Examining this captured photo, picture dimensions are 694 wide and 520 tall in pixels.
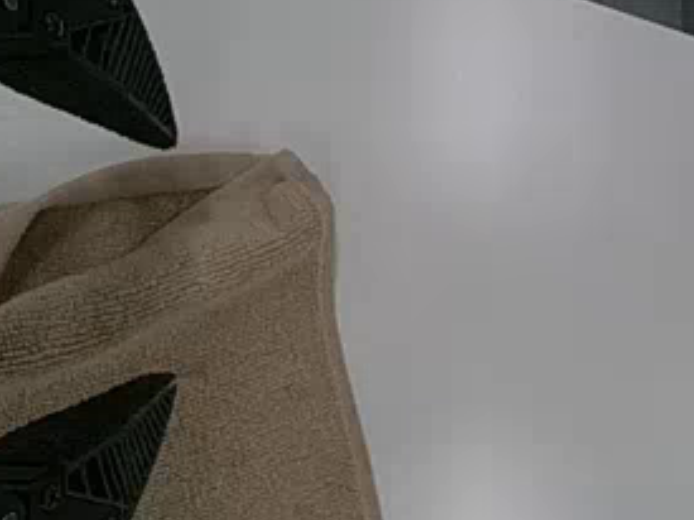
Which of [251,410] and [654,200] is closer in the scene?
[251,410]

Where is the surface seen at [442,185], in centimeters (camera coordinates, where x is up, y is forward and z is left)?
(4.0, 29.2, -5.2)

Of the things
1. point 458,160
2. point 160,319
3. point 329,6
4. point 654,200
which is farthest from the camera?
point 654,200

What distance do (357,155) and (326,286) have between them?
68 millimetres

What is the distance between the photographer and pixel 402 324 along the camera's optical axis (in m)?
0.28

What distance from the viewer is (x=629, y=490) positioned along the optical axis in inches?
13.83

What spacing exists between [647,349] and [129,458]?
33.2cm

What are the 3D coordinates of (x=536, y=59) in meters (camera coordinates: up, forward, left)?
(0.120, 0.320, -0.113)

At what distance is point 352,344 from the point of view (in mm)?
270

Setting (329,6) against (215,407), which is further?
(329,6)

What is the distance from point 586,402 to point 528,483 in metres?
0.06

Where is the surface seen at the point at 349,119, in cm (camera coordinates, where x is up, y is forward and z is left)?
(6.9, 27.0, -0.2)

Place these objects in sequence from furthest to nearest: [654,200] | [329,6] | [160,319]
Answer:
1. [654,200]
2. [329,6]
3. [160,319]

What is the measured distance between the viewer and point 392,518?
27.8 centimetres

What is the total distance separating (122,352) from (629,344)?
30.6cm

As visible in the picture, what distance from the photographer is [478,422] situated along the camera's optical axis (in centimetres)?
30.1

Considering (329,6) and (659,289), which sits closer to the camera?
(329,6)

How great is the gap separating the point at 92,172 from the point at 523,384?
0.816 feet

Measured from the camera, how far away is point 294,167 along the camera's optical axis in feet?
0.81

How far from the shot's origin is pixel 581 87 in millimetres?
335

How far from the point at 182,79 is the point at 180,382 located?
0.423 feet

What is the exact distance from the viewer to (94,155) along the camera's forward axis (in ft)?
0.74

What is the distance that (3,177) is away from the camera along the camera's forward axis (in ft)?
0.70
